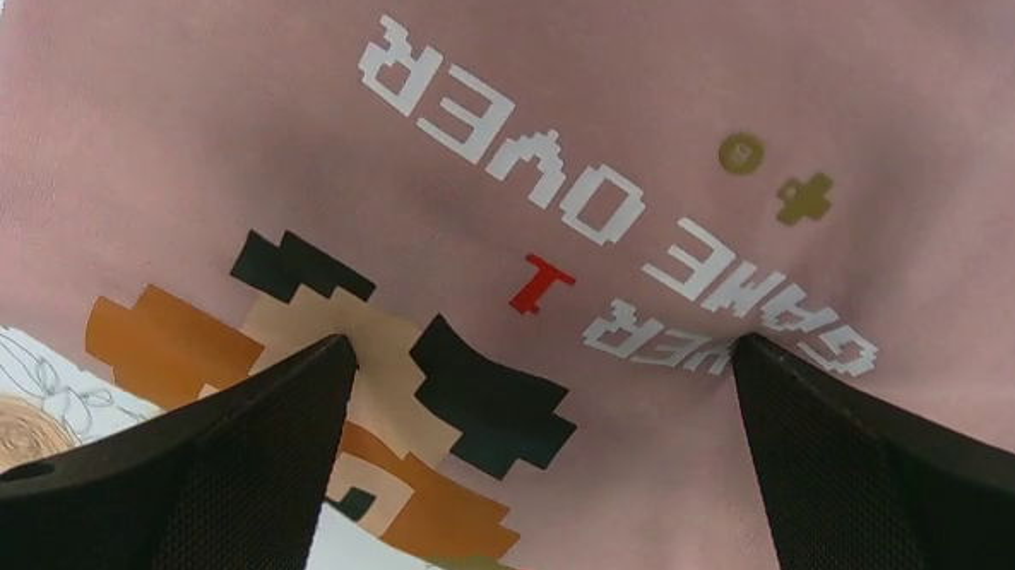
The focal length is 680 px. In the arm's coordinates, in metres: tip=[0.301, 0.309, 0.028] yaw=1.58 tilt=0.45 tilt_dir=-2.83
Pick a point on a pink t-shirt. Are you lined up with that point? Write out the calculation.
Pink t-shirt: pixel (545, 122)
Where the gripper would land: (542, 349)
Gap right in the image ≈ 0.002 m
Gap up in the image ≈ 0.054 m
Image right, in the arm's axes = (cos(yaw), sin(yaw)) = (cos(1.58), sin(1.58)) = (-0.009, 1.000)
Image up, in the arm's axes = (-sin(yaw), cos(yaw)) = (-1.000, -0.009)
Move = gap right * image right + gap up * image up = 0.002 * (-0.009, 1.000) + 0.054 * (-1.000, -0.009) = (-0.054, 0.002) m
New position = tip + move = (0.301, 0.309) + (-0.054, 0.002) = (0.247, 0.311) m
Distance to move = sqrt((-0.054)^2 + 0.002^2) = 0.054 m
Lined up (within 0.02 m)? 0.054 >= 0.02, so no
